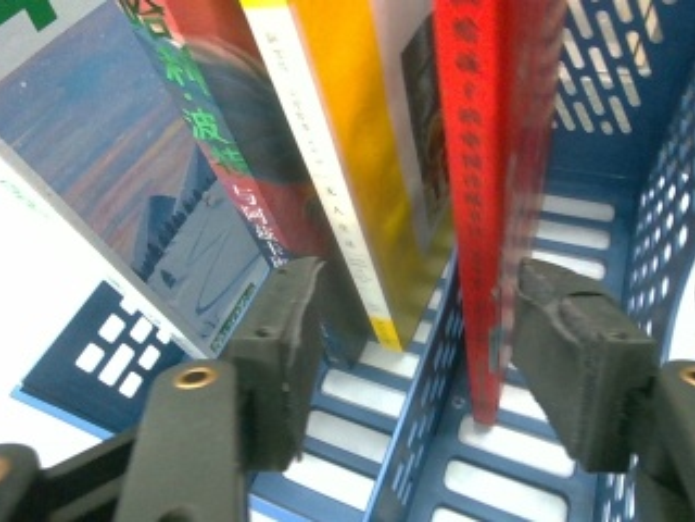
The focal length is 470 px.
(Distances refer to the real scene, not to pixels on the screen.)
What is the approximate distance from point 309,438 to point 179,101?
191 mm

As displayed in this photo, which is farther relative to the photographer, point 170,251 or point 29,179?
point 170,251

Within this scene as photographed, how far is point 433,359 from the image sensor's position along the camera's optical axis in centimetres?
20.0

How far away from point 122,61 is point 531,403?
248 mm

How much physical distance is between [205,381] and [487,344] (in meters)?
0.127

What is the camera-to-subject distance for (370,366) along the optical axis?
277 millimetres

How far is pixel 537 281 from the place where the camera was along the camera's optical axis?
0.089 metres

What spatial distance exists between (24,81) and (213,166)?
70 mm

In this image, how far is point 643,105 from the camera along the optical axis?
0.254m

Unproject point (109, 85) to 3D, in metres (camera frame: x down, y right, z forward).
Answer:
(-0.068, -0.092, 0.188)

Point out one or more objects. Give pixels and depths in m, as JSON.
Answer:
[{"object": "perforated divider", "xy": [426, 359], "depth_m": 0.189}, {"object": "red book", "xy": [485, 196], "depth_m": 0.116}]

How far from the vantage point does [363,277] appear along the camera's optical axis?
21.6 centimetres

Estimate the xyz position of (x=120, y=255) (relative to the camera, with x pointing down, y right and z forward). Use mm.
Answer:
(-2, -97, 208)

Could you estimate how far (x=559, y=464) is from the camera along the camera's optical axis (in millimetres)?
226

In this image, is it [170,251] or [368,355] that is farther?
[368,355]

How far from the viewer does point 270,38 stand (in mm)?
127

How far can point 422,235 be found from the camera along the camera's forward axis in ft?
0.829

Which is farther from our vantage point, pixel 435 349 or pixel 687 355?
pixel 687 355
